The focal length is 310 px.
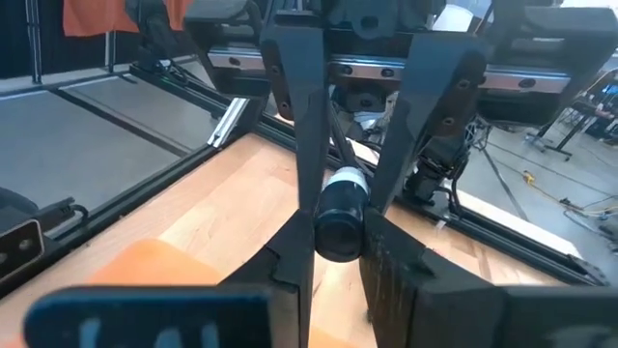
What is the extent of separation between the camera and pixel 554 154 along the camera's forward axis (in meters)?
4.395

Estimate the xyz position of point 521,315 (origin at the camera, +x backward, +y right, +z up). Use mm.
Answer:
(-35, 24, -16)

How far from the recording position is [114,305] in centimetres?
3.4

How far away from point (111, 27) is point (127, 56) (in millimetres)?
339

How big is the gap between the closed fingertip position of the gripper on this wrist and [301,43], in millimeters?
80

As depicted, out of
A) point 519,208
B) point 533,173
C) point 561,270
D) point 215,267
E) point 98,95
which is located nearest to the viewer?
point 215,267

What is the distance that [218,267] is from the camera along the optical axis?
342mm

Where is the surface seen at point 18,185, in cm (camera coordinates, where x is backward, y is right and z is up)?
(-146.9, -137.0, -5.7)

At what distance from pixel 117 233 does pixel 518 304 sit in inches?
14.89

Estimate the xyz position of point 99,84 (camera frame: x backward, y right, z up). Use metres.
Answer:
(-2.451, -1.643, 0.698)

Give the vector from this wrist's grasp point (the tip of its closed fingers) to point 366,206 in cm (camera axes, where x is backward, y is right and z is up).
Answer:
(-0.1, 1.0, 0.7)

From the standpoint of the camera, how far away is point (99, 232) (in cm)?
33.3

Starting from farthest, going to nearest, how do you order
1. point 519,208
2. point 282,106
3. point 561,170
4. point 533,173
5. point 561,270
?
1. point 561,170
2. point 533,173
3. point 519,208
4. point 561,270
5. point 282,106

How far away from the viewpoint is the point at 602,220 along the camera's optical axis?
3.249 m

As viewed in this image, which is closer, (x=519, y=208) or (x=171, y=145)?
(x=171, y=145)

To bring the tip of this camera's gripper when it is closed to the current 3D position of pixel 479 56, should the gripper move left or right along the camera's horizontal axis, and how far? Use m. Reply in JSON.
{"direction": "right", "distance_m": 0.056}

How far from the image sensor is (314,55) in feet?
0.443

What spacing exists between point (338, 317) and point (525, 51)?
0.302 m

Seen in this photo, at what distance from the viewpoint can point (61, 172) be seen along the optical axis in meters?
1.603

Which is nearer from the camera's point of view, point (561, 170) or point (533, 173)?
point (533, 173)

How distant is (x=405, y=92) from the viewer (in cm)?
12.8

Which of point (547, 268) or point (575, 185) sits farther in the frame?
point (575, 185)

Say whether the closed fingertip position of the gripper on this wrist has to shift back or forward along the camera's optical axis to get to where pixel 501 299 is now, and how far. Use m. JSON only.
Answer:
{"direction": "back", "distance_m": 0.071}

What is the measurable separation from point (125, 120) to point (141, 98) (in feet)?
1.372

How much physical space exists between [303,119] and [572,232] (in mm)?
3691

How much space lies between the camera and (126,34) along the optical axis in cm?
251.7

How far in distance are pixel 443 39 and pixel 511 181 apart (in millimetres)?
3920
